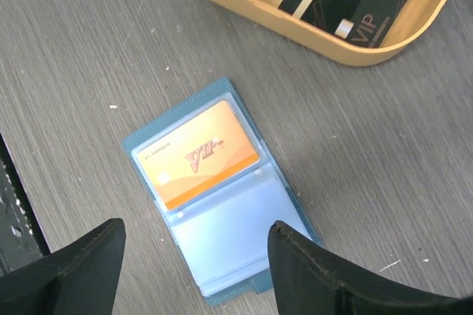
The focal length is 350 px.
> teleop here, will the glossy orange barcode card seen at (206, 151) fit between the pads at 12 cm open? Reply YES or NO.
YES
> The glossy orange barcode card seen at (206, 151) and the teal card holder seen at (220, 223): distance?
5.7 cm
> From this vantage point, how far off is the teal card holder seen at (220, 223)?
27.3 cm
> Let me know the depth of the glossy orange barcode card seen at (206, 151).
27.6 cm
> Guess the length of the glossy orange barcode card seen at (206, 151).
8.5 cm
